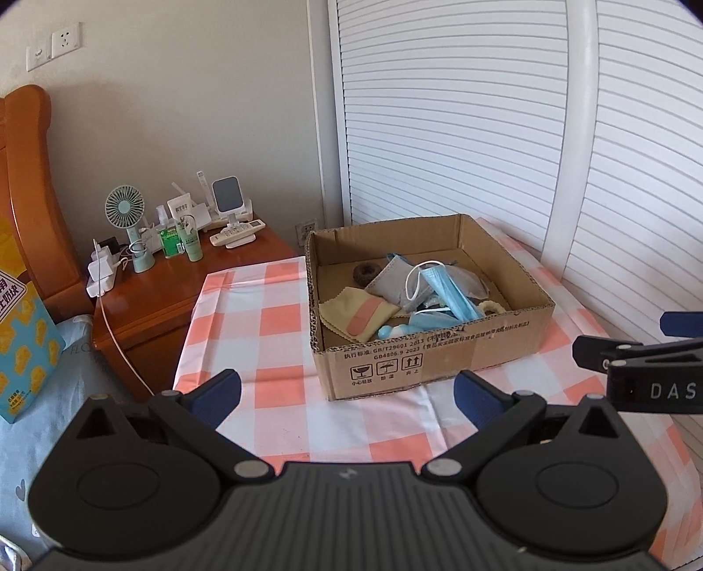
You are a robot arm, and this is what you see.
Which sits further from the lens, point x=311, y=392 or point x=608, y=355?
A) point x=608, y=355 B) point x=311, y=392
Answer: B) point x=311, y=392
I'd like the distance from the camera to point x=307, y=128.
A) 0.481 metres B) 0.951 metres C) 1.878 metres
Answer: B) 0.951 metres
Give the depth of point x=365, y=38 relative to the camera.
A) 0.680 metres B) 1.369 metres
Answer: A) 0.680 metres
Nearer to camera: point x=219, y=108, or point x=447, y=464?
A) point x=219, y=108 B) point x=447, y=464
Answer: B) point x=447, y=464
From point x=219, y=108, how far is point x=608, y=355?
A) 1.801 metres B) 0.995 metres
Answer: B) 0.995 metres
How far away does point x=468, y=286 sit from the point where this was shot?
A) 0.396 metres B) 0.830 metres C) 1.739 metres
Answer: A) 0.396 metres
